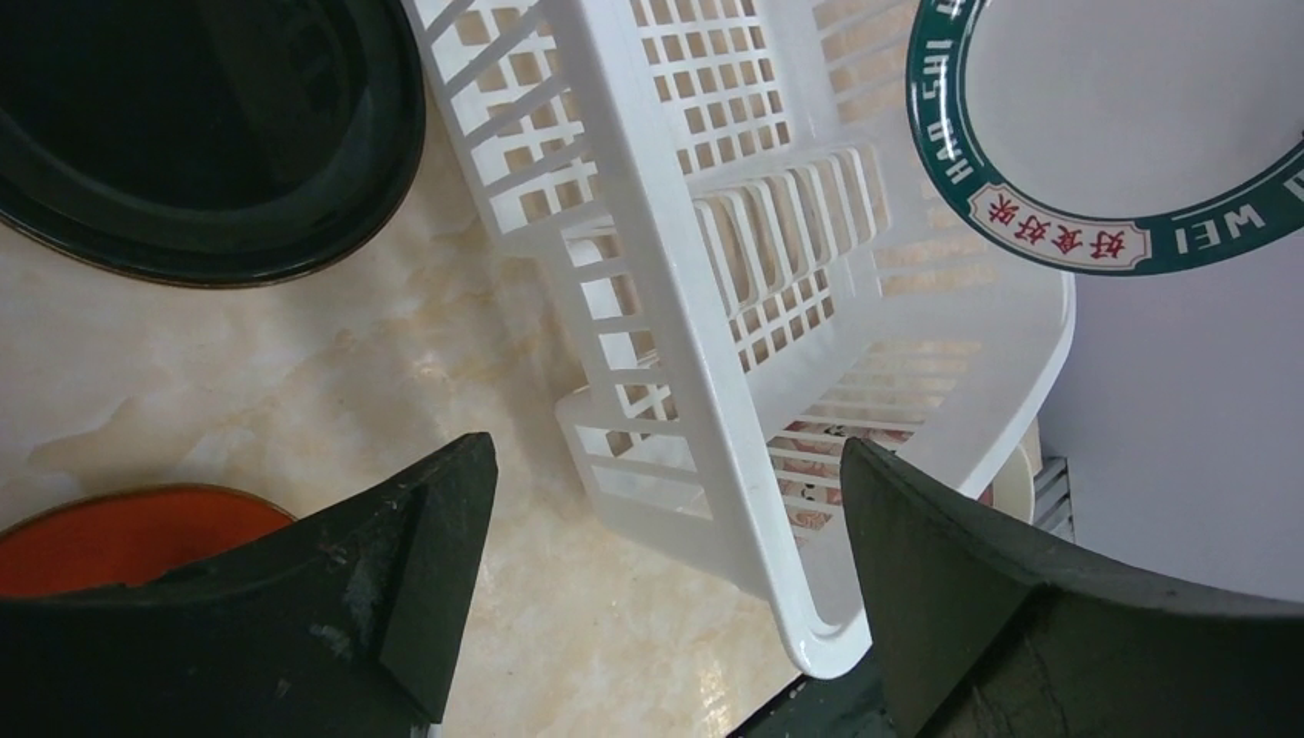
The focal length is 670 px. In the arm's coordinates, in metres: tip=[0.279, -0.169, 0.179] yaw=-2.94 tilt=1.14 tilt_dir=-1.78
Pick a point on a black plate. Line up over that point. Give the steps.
Black plate: pixel (214, 119)
Going straight down, the gripper lands at: (399, 451)
Gap right in the picture ≈ -0.075 m
Gap up in the picture ≈ 0.110 m
Picture right, in the arm's axes = (cos(yaw), sin(yaw)) = (cos(-2.94), sin(-2.94)) = (-0.980, -0.200)
Picture up, in the arm's axes = (-sin(yaw), cos(yaw)) = (0.200, -0.980)
Move = gap right · picture right + gap up · picture up = -0.075 · (-0.980, -0.200) + 0.110 · (0.200, -0.980) = (0.096, -0.093) m
New position = tip + move = (0.279, -0.169) + (0.096, -0.093) = (0.375, -0.262) m
Distance to move = √(0.096² + (-0.093)²) = 0.134 m
Already lined up (within 0.02 m)? 0.134 ≥ 0.02, so no
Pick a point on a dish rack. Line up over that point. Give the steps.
Dish rack: pixel (794, 314)
Going straight down, the gripper lands at: (399, 451)
Gap right in the picture ≈ 0.245 m
Gap up in the picture ≈ 0.089 m
Picture right, in the arm's axes = (cos(yaw), sin(yaw)) = (cos(-2.94), sin(-2.94)) = (-0.980, -0.200)
Picture up, in the arm's axes = (-sin(yaw), cos(yaw)) = (0.200, -0.980)
Move = gap right · picture right + gap up · picture up = 0.245 · (-0.980, -0.200) + 0.089 · (0.200, -0.980) = (-0.222, -0.136) m
New position = tip + move = (0.279, -0.169) + (-0.222, -0.136) = (0.057, -0.305) m
Distance to move = √((-0.222)² + (-0.136)²) = 0.260 m
Already lined up (within 0.02 m)? 0.260 ≥ 0.02, so no
